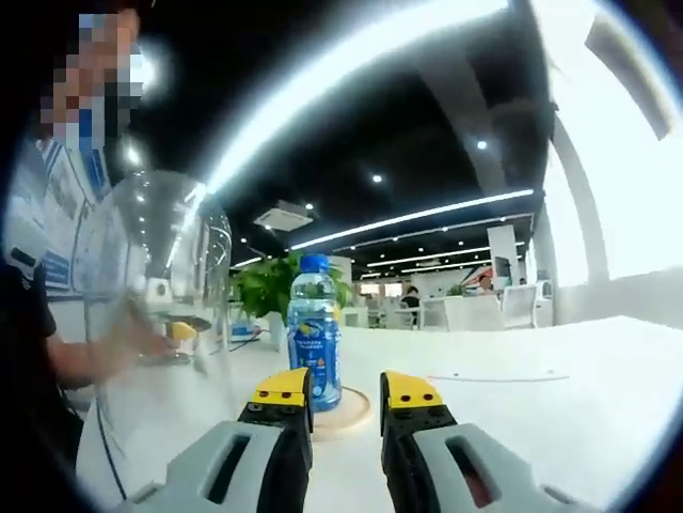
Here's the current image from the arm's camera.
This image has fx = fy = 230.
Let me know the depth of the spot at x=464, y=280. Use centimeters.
The spot at x=464, y=280 sits about 494.1 centimeters away.
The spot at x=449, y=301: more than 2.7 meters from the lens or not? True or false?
false
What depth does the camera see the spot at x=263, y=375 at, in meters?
0.410 meters.
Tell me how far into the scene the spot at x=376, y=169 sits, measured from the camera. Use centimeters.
Somewhere near 304.1 centimeters.
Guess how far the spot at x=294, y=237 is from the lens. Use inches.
Maybe 206.9 inches.
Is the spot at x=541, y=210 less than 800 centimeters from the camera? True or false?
true
